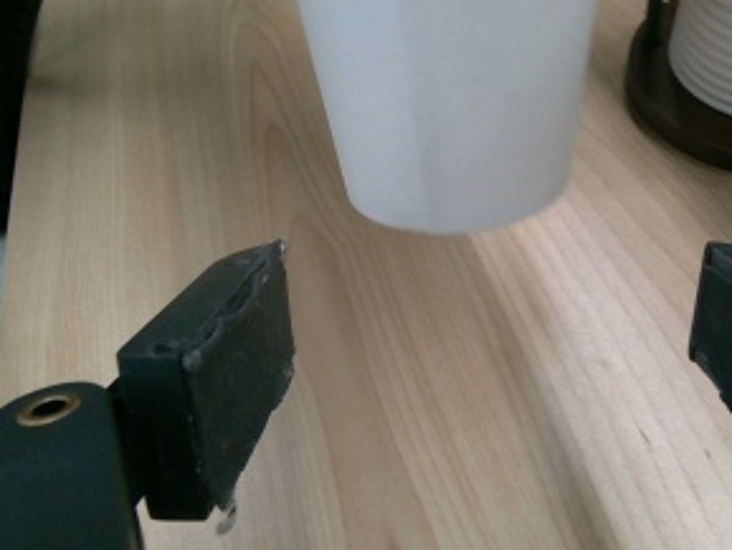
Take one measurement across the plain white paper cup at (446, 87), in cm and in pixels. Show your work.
Real size ~ 5.3 cm
Edge pixels: (320, 87), (581, 87)
Apparent size = 581 - 320 = 261 px
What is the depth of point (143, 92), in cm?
28.7
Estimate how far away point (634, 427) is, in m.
0.17
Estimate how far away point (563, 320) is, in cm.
18.7
